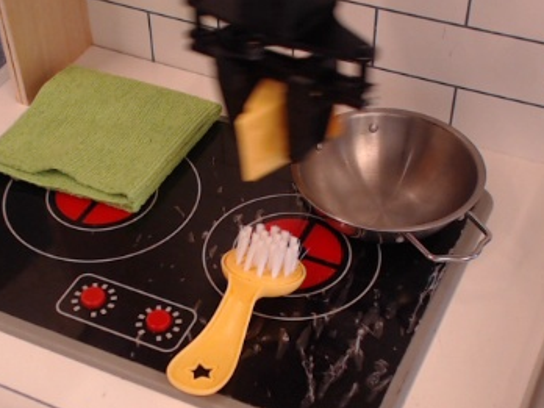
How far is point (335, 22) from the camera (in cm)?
43.6
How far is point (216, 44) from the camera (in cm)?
45.4
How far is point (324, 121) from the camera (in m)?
0.470
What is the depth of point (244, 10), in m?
0.431
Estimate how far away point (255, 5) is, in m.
0.425
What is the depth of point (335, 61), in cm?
43.8
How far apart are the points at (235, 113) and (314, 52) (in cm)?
5.5
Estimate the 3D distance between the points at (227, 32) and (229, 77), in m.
0.021
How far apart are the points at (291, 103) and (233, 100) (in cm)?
3.6
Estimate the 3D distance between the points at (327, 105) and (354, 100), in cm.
3.3
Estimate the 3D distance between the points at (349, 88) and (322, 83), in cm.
1.3
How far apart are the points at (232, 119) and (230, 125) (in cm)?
0.5
